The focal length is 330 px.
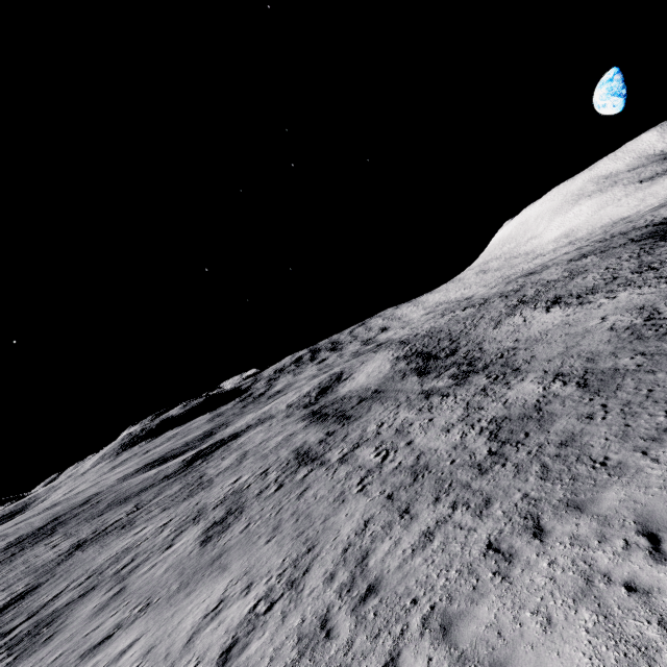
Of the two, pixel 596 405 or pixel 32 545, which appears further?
pixel 32 545

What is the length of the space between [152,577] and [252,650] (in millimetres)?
11814

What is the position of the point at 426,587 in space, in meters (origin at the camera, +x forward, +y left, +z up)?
(7.32, -2.05, -5.57)

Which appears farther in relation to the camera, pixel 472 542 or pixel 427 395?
pixel 427 395

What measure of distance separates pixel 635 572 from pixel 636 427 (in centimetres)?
654

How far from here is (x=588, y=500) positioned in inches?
304

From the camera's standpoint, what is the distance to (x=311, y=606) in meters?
8.70

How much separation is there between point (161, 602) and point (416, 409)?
18.4 metres

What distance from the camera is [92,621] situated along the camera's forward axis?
48.3 ft

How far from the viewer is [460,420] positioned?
61.3ft

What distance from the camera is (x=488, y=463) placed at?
12.2 metres

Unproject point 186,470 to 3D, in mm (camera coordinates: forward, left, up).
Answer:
(43750, 19346, -17979)

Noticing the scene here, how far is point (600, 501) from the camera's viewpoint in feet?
24.5

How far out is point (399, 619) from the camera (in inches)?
266

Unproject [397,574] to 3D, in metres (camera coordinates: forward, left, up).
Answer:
(8.23, -1.58, -5.96)

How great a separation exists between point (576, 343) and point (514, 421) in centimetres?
1372

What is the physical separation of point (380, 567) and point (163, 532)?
21.0m

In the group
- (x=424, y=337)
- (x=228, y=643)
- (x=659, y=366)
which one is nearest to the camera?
(x=228, y=643)

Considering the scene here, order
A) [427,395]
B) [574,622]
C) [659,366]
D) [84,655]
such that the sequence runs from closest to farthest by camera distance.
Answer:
[574,622] → [84,655] → [659,366] → [427,395]

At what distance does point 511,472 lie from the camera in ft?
35.2

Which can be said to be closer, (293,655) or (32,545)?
(293,655)

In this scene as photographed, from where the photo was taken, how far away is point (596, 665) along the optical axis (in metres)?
4.27

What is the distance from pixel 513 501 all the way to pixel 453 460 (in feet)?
16.0
